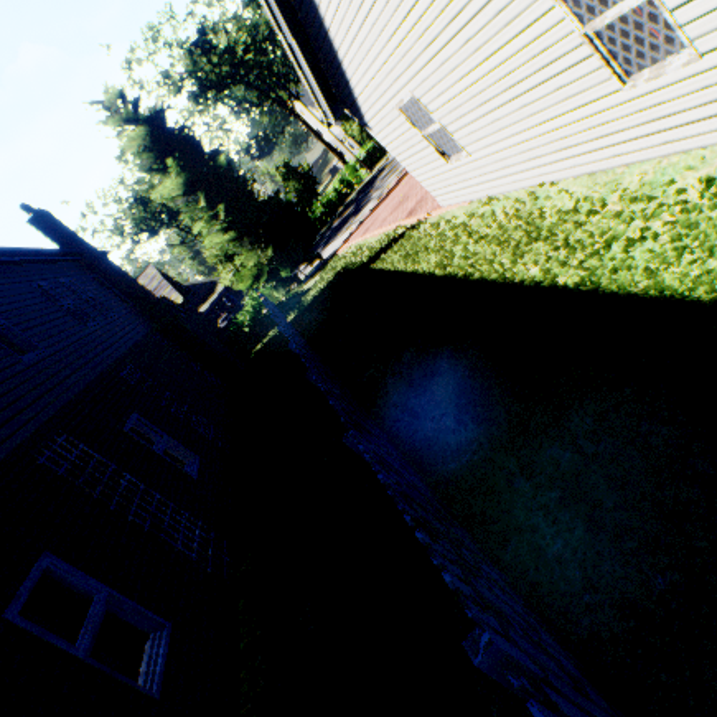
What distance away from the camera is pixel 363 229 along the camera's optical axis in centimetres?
2272

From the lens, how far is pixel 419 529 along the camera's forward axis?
3.13 meters

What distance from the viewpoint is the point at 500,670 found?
218cm

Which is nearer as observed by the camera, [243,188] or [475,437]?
[475,437]

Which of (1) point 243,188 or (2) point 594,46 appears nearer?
(2) point 594,46

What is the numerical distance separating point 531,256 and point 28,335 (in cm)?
887

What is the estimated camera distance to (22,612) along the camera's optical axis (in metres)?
5.13

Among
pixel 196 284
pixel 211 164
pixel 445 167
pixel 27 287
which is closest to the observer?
pixel 445 167

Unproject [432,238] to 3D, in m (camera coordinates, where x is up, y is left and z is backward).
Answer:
(2.60, -1.60, -11.36)

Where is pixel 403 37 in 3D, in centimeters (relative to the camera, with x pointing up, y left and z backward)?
(492, -68, -800)

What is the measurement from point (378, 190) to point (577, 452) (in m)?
34.4

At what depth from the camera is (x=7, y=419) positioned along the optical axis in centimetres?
692

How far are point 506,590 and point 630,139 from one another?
5.66 m

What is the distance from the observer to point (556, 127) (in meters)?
7.26

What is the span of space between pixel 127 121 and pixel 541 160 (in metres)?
25.9

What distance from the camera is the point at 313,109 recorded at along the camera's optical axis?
199ft

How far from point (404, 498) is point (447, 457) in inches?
85.1

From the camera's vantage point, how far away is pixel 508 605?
10.2 feet

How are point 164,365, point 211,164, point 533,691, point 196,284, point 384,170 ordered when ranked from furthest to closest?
point 196,284 > point 384,170 > point 211,164 > point 164,365 > point 533,691

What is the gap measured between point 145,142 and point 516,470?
29.3 m

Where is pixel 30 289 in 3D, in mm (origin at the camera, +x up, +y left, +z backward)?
(1583, 7463, -11850)

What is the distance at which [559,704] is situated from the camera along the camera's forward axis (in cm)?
207

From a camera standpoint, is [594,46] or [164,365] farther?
[164,365]
